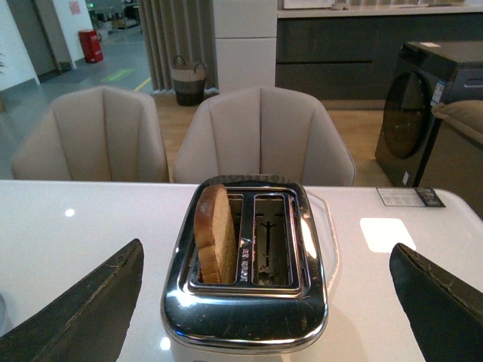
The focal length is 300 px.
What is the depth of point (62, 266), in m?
0.553
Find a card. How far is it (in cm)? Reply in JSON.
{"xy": [411, 196], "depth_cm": 71.3}
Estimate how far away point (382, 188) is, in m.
0.741
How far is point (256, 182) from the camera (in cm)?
41.8
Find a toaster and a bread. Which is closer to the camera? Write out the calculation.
Toaster: at (245, 302), depth ~ 26.5 cm
Bread: at (213, 233), depth ~ 29.2 cm
Comparison: 26.5 < 29.2
Closer: toaster
